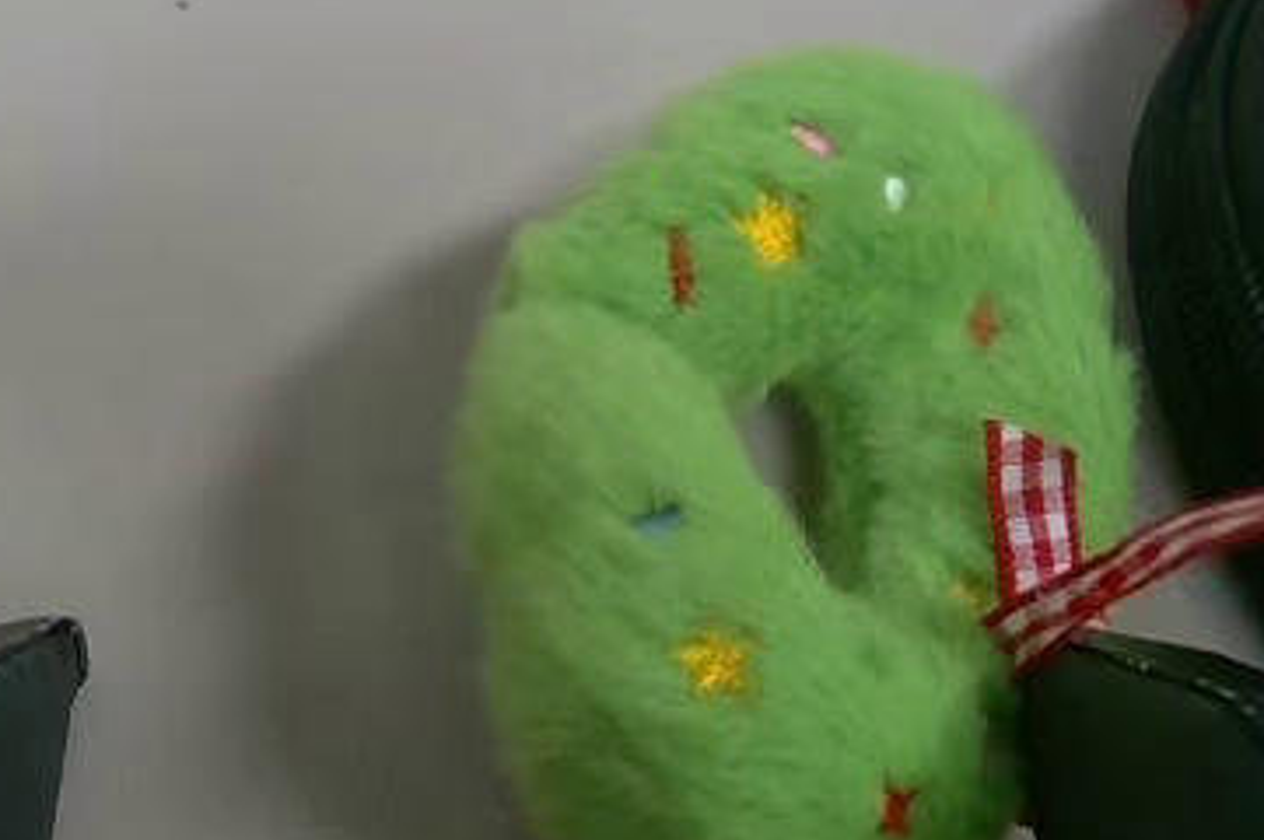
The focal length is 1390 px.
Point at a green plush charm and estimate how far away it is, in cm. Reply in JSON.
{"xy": [751, 715], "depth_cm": 9.2}
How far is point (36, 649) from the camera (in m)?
0.09
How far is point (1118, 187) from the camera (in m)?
0.15
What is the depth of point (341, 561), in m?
0.12
